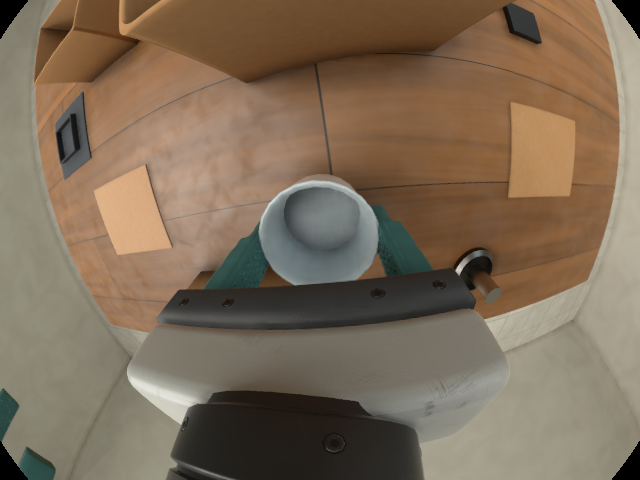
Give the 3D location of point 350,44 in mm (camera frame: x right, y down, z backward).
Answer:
(24, -156, -133)

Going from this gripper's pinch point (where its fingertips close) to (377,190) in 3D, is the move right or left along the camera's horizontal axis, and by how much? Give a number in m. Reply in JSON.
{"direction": "right", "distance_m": 0.058}

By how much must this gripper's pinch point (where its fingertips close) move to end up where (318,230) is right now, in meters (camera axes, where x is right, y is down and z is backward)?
(-0.003, 0.004, -0.010)

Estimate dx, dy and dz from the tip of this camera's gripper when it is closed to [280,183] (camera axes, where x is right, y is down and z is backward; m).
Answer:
(-0.043, -0.046, -0.043)

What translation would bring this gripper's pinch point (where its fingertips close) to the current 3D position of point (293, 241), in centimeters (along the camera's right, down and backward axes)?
(-2.5, 1.4, -1.0)

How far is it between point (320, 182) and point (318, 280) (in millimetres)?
74

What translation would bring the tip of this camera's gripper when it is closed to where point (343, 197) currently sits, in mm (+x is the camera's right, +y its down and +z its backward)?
(17, -22, 4)

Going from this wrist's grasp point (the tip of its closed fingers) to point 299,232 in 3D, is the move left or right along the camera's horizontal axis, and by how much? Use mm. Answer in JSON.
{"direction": "left", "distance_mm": 20}

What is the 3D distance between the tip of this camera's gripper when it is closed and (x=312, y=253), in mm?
28

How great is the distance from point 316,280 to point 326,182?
0.074 metres

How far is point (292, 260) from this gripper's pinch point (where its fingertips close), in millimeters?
38

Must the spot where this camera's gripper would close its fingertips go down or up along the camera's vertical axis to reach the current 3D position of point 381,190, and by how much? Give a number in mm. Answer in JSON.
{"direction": "up", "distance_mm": 39}

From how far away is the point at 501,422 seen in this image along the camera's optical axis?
1018mm

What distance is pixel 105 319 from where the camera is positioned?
5.840 feet

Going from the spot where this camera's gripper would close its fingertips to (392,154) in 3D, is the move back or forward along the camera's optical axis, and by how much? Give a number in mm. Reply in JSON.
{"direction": "forward", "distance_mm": 23}

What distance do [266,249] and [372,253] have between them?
0.236 ft

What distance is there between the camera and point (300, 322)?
6.1 cm

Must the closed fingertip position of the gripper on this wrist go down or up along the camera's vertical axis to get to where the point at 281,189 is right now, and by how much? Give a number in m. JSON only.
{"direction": "up", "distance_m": 0.040}

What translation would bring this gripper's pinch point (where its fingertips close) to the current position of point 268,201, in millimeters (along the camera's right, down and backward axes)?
(-57, -29, -52)

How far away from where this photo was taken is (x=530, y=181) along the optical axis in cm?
19.9
